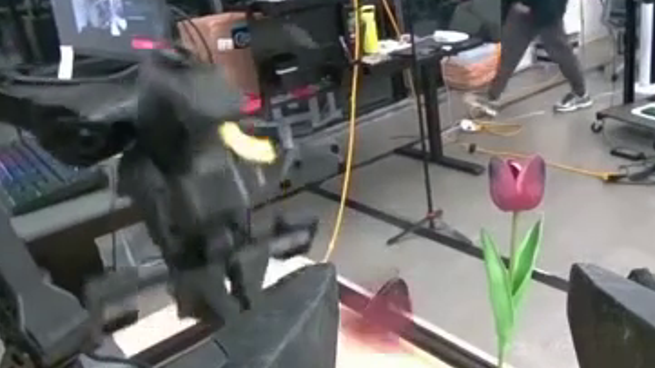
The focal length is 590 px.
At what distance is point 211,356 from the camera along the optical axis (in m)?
0.07

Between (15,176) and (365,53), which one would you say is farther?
(365,53)

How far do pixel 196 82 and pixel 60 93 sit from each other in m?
0.15

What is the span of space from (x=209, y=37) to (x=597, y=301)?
8.443 feet

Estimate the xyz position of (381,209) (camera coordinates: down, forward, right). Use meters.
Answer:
(0.137, 3.177, 0.304)

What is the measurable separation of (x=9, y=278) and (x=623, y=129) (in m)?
3.76

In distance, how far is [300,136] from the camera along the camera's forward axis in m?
3.83

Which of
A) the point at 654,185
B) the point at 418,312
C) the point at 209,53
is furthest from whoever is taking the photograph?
the point at 654,185

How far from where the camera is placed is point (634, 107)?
3.54 m

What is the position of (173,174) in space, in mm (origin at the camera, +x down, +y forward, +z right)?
(-7, 460, -113)

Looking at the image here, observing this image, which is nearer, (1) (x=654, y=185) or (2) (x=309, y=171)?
(1) (x=654, y=185)

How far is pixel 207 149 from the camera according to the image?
45.1cm

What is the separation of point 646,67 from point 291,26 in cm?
250.2

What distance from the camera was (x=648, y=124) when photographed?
3.27 meters

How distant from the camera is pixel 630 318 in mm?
77

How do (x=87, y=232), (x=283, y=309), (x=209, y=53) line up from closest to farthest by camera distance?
(x=283, y=309) → (x=87, y=232) → (x=209, y=53)

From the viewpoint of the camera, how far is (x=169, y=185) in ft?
1.53

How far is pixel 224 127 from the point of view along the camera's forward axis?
455mm

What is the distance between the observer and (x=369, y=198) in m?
3.33

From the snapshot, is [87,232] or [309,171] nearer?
[87,232]

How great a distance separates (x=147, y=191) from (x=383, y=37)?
128.25 inches

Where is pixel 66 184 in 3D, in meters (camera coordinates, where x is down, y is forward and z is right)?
(0.000, 1.105, -0.452)

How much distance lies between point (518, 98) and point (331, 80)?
244.4 centimetres
